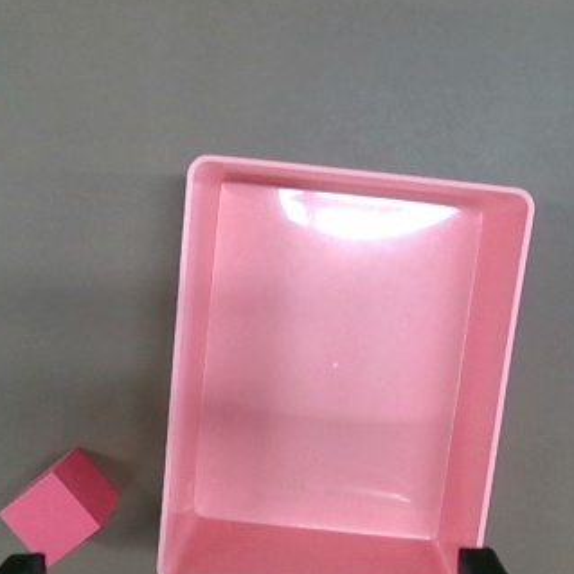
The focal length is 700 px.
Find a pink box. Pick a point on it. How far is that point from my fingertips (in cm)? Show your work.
Where the fingertips would meet: at (253, 562), depth ≈ 16.4 cm
Pink box: at (349, 297), depth ≈ 58.6 cm
Ahead = object depth − fingertip depth = 58.6 − 16.4 = 42.2 cm
Right of the fingertips ≈ 5.3 cm
Down from the fingertips ≈ -6.9 cm
Distance = √(ahead² + right² + down²) = √(42.2² + 5.3² + (-6.9)²) = 43.1 cm
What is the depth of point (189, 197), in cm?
48.2
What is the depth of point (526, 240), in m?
0.479
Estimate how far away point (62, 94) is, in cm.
57.0
